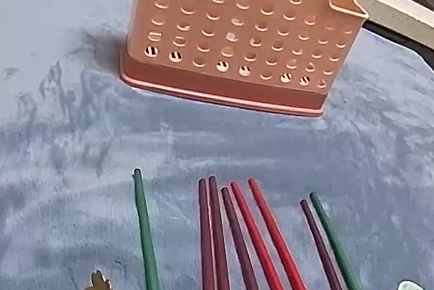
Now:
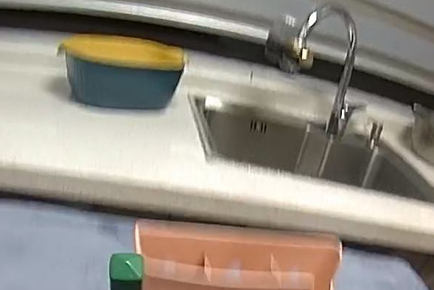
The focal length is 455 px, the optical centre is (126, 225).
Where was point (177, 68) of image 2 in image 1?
out of view
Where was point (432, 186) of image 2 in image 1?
out of view
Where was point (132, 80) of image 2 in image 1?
out of view
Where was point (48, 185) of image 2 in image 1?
out of view
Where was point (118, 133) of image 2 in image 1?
out of view
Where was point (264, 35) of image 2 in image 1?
out of view
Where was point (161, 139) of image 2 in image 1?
out of view
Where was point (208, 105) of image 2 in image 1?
out of view
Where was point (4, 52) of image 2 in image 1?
out of view
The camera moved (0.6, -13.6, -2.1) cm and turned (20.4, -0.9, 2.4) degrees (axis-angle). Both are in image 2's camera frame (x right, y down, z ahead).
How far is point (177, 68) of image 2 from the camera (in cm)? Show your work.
In image 1: out of view, so can't triangulate
Depth ≈ 86.3 cm
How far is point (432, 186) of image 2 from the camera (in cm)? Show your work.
In image 1: out of view, so can't triangulate
Depth ≈ 87.1 cm
